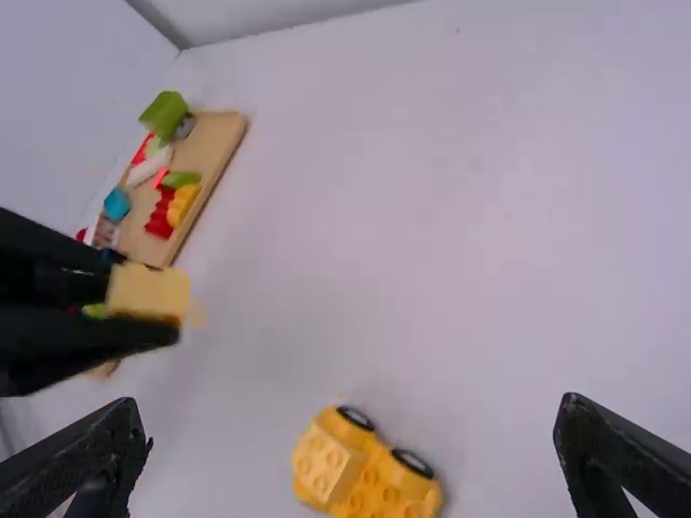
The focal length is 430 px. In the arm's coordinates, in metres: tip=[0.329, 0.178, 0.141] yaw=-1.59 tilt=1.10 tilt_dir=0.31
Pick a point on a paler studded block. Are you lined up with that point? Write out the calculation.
Paler studded block: pixel (326, 467)
Where the gripper would land if lowered vertically: (533, 473)
Gap right in the picture ≈ -0.104 m
Gap up in the picture ≈ 0.006 m
Picture right, in the arm's axes = (cos(yaw), sin(yaw)) = (cos(-1.59), sin(-1.59)) = (-0.019, -1.000)
Picture up, in the arm's axes = (-sin(yaw), cos(yaw)) = (1.000, -0.019)
Move = gap right × picture right + gap up × picture up = -0.104 × (-0.019, -1.000) + 0.006 × (1.000, -0.019) = (0.008, 0.104) m
Target = tip + move = (0.329, 0.178) + (0.008, 0.104) = (0.337, 0.282) m
Length of the move = √(0.008² + 0.104²) = 0.104 m
Lined up (within 0.02 m)? 0.104 ≥ 0.02, so no
